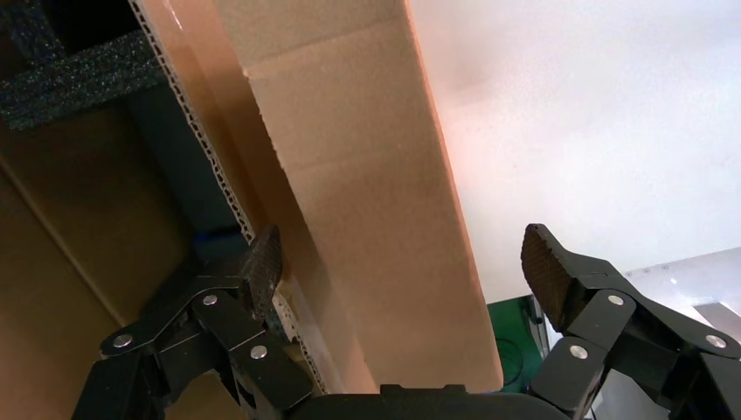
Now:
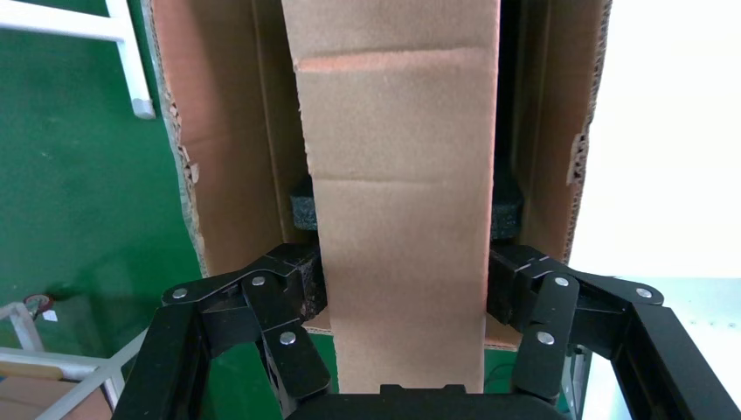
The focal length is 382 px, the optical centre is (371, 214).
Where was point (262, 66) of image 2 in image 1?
[41, 211]
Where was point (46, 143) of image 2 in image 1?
out of view
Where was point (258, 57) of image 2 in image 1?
[30, 205]
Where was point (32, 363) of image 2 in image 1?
out of view
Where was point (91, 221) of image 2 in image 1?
hidden
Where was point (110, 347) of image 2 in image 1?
out of view
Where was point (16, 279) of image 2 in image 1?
out of view
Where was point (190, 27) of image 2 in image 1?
out of view
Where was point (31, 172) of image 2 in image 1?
out of view
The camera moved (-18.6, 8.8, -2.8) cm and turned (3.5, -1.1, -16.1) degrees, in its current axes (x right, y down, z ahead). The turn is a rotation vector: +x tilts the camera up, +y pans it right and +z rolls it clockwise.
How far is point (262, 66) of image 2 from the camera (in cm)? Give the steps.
Same point in image 1: (41, 211)
Lens distortion: small
Corrected for the turn = (41, 211) rotated by (-3.5, 1.1, 16.1) degrees = (66, 145)
Disparity in x = 66 - 262 = -196 px
Pixels from centre = 66 - 371 = -305 px
Depth = (focal length · move right - pixels from centre · move ahead) / disparity = (382 · (-18.6) - (-305) · (-2.8)) / (-196) = (-7105.2 - 854) / (-196) = -7959.2 / (-196) = 40.6 cm
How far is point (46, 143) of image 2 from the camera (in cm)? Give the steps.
Same point in image 1: out of view, so can't triangulate
Estimated depth ≈ 126.0 cm
